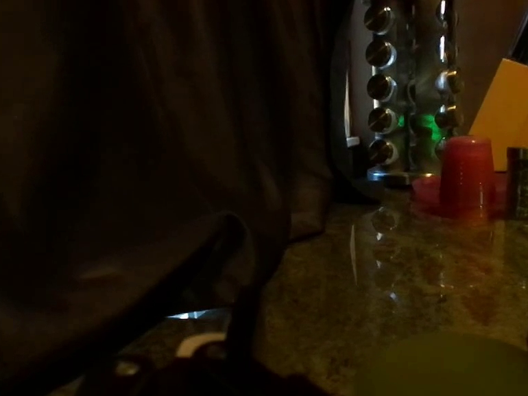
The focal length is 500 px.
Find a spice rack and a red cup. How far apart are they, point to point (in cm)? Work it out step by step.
Spice rack: pixel (408, 90), depth ≈ 89.5 cm
Red cup: pixel (467, 174), depth ≈ 65.5 cm
Offset in the image plane ≈ 18.8 cm
Depth offset = 89.5 - 65.5 = 24.0 cm
Straight-line distance = sqrt(offset in the image plane^2 + depth offset^2) = sqrt(18.8^2 + 24.0^2) = 30.5 cm
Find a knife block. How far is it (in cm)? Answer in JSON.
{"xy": [511, 102], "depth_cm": 96.1}
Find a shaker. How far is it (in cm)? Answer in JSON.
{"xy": [525, 182], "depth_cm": 62.4}
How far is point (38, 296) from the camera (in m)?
0.314
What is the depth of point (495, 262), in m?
0.486
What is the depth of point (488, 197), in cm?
66.8
